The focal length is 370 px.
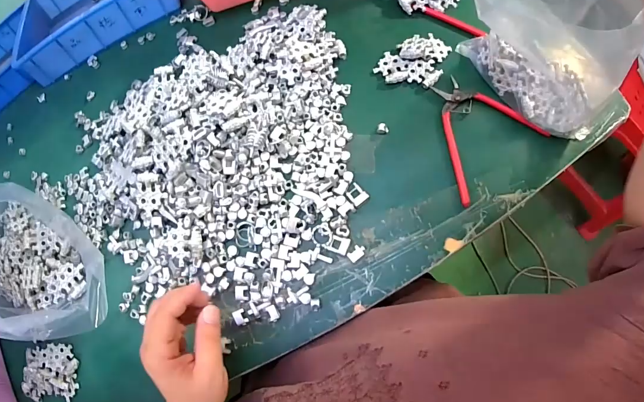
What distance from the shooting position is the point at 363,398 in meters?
0.216

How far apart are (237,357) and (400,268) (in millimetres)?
183

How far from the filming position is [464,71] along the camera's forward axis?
1.298ft

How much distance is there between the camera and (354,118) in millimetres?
383

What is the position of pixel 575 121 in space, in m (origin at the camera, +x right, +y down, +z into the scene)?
(0.273, -0.082, 0.318)

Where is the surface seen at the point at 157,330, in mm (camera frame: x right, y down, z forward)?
(-125, 99, 243)

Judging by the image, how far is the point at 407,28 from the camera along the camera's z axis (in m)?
0.416

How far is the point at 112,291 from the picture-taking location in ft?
1.136

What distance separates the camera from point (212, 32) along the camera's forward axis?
1.418 ft

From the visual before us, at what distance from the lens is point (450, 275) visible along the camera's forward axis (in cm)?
104.6

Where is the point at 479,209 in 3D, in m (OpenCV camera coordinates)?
(0.161, 0.011, 0.350)

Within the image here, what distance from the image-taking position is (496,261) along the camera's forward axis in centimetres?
101.8

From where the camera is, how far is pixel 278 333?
0.332 meters
